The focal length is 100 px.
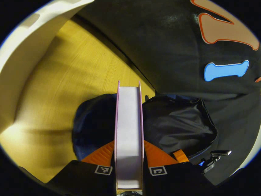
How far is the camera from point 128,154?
89 mm

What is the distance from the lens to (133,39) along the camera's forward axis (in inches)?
10.26

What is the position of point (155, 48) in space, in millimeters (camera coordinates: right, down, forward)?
(84, -192, 287)

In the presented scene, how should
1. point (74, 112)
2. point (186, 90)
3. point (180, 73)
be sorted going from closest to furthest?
point (74, 112) < point (180, 73) < point (186, 90)

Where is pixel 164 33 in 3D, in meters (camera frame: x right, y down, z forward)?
(0.096, -0.211, 0.211)

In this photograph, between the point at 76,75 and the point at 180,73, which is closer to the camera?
the point at 76,75

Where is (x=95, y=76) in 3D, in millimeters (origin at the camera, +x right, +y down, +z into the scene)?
(-108, -75, 284)

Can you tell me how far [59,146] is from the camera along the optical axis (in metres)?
0.15

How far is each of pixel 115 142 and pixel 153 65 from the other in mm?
381

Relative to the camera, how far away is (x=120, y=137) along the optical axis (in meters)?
0.10

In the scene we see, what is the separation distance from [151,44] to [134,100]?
0.838 feet

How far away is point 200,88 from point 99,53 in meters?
0.58

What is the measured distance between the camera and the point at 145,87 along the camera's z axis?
1.841 feet

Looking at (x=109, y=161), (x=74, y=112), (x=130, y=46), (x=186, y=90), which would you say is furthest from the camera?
(x=186, y=90)

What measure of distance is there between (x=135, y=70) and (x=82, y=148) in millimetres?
453

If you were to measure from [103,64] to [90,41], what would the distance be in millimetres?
105

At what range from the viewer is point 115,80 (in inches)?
14.21

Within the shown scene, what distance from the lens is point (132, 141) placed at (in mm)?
98

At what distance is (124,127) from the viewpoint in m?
0.11

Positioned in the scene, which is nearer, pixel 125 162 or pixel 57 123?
pixel 125 162

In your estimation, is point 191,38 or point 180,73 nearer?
point 191,38

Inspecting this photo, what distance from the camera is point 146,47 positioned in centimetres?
28.9

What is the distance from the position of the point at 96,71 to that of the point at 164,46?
0.791ft
